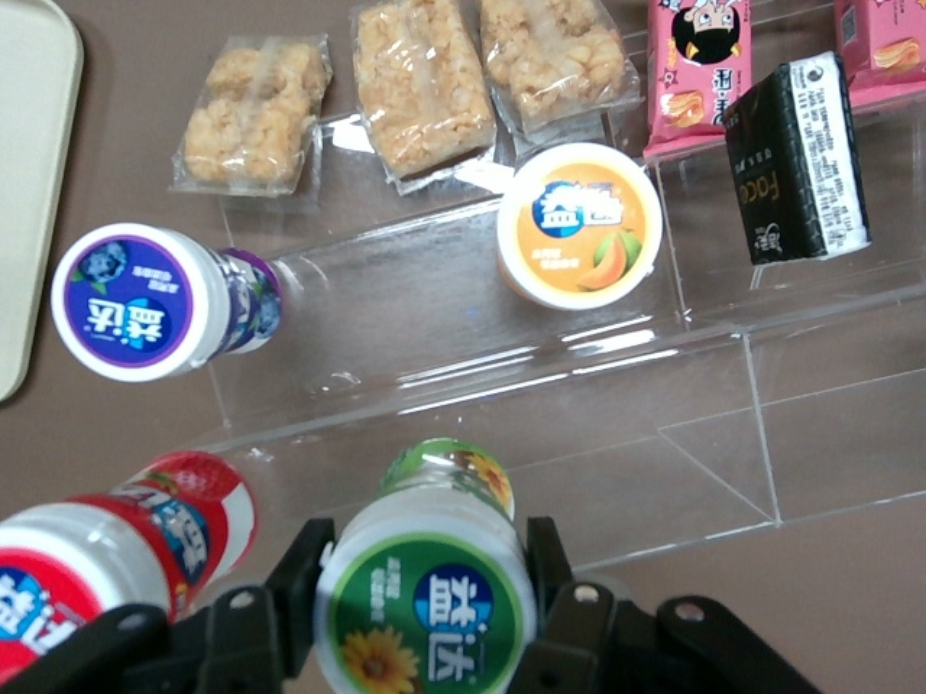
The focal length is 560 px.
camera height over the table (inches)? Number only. 14.0
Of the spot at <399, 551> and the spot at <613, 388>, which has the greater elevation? spot at <399, 551>
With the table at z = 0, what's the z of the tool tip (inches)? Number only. 8.1
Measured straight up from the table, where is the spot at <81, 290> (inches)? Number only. 6.8
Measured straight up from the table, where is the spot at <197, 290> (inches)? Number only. 6.8
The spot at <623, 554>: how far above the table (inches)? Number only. 0.0
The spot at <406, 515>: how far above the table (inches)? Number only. 9.0
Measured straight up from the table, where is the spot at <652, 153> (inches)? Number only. 2.2
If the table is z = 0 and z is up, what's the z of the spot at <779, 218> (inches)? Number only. 5.0
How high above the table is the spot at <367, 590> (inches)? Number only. 9.2
